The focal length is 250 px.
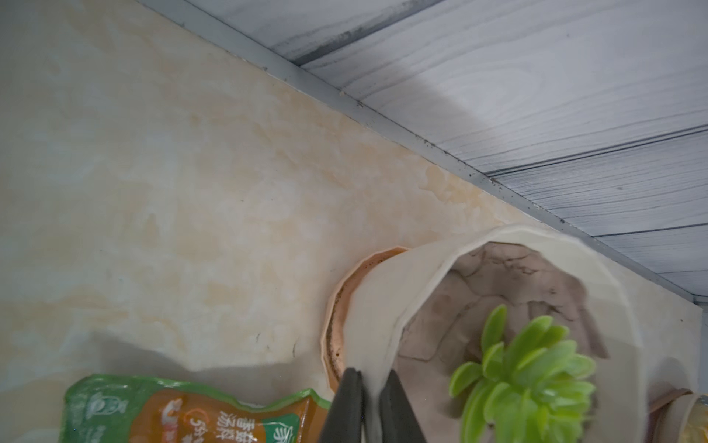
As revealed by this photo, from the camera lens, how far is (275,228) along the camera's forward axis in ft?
0.607

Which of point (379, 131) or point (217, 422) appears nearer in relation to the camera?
point (217, 422)

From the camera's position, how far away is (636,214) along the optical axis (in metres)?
0.272

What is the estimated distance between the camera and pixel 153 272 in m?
0.154

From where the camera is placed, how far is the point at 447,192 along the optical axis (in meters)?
0.255

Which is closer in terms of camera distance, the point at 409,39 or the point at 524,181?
the point at 409,39

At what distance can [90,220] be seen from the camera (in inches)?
5.65

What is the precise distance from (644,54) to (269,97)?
0.735 ft

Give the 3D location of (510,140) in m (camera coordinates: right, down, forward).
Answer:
(0.126, -0.076, 0.210)

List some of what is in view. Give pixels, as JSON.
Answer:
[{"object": "cream pot", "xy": [382, 307]}, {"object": "bright green succulent", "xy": [528, 368]}]

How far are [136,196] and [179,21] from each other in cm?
11.1

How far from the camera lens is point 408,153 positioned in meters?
0.236

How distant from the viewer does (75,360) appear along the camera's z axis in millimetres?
140

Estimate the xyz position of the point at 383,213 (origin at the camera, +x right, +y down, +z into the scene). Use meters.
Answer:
(0.019, -0.018, 0.224)

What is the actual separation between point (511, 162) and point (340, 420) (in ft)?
0.843

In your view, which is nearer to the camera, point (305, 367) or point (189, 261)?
point (189, 261)

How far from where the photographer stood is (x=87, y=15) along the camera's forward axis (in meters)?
0.147

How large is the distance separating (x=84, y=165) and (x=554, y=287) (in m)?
0.253
